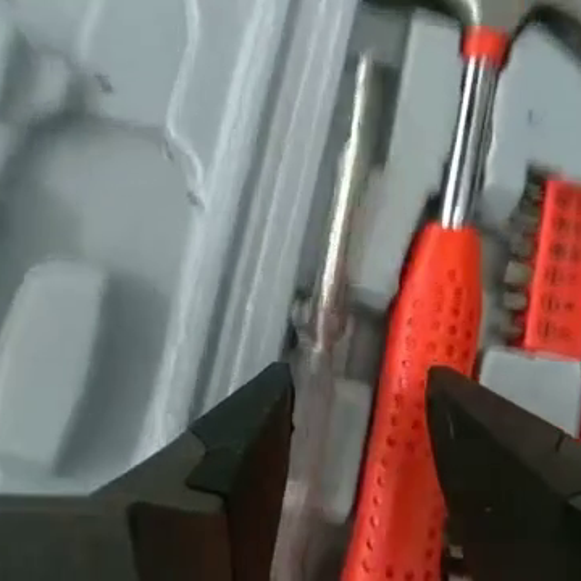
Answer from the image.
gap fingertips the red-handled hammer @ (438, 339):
27 mm.
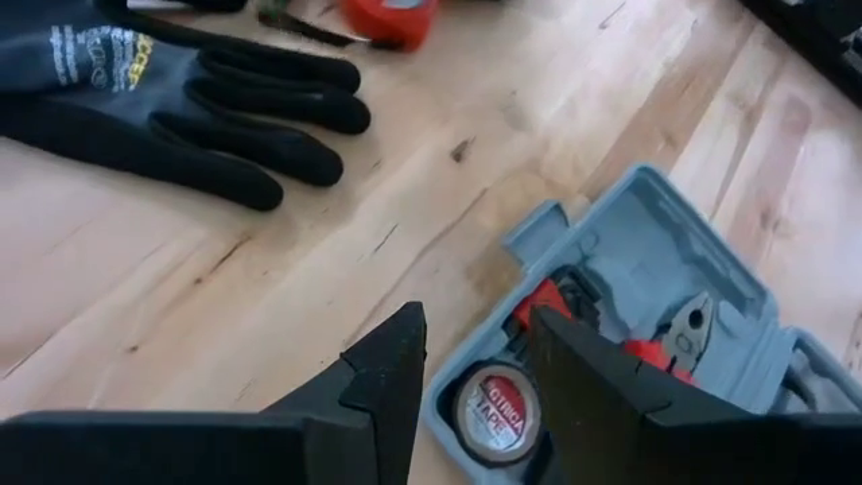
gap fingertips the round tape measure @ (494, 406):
97 mm.
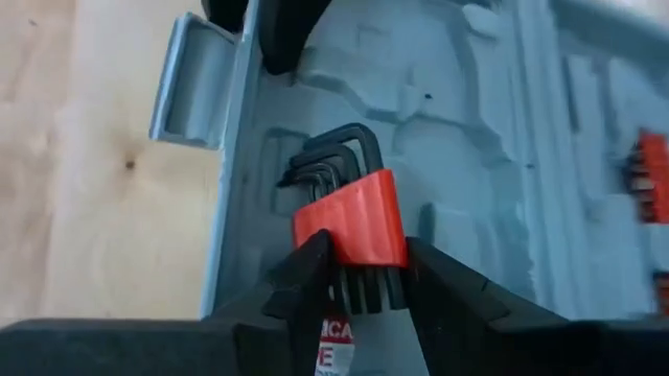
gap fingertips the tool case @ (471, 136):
84 mm.
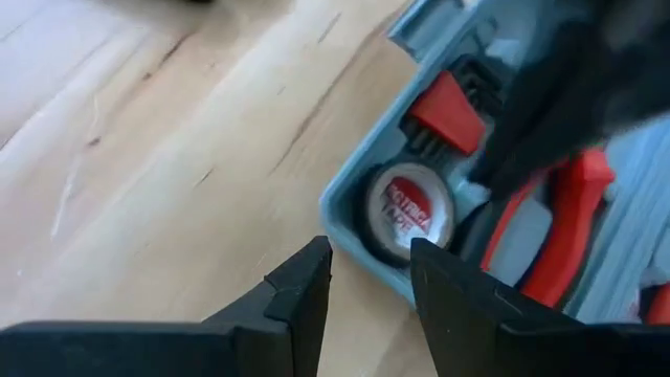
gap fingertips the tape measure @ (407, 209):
38 mm.
